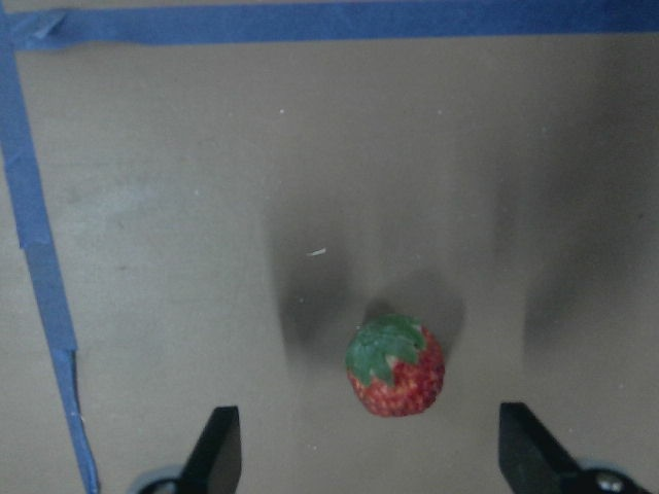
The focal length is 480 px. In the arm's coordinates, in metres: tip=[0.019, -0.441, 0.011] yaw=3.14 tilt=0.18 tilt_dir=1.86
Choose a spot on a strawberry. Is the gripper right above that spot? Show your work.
Strawberry: pixel (394, 359)
Going straight down, the gripper lands at: (360, 388)
Error right in the image ≈ 0.008 m
Error up in the image ≈ 0.026 m
Image right, in the arm's axes = (cos(yaw), sin(yaw)) = (cos(3.14), sin(3.14)) = (-1.000, 0.002)
Image up, in the arm's axes = (-sin(yaw), cos(yaw)) = (-0.002, -1.000)
Move = error right × image right + error up × image up = 0.008 × (-1.000, 0.002) + 0.026 × (-0.002, -1.000) = (-0.008, -0.026) m
Target = tip + move = (0.019, -0.441) + (-0.008, -0.026) = (0.011, -0.467) m
Distance to move = √((-0.008)² + (-0.026)²) = 0.027 m
Lined up (within 0.02 m)? 0.027 ≥ 0.02, so no
